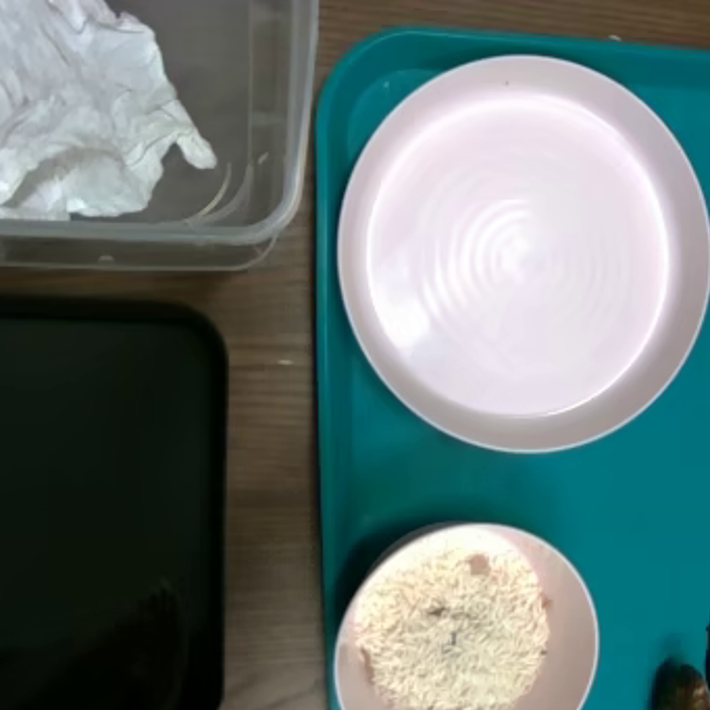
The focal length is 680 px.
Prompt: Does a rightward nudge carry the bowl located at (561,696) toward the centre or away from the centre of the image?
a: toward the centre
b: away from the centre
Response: b

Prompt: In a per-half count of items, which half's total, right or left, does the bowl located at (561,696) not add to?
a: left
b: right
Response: a

